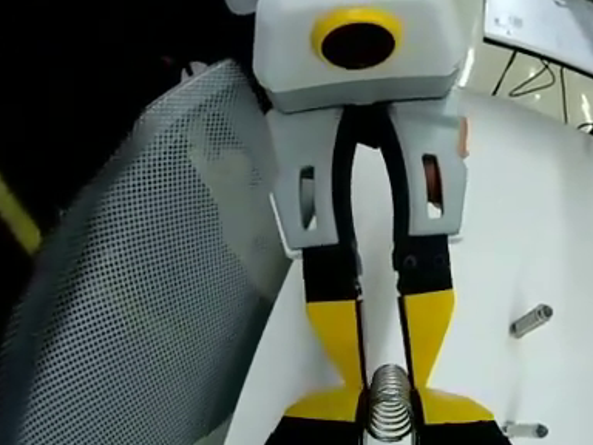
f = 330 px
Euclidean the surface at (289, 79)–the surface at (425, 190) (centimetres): 7
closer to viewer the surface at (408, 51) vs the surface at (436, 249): surface at (408, 51)
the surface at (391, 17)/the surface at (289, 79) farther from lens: surface at (289, 79)
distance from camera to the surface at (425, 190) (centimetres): 12
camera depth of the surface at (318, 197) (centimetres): 13
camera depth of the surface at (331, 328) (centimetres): 13
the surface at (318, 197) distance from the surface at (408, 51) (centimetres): 7
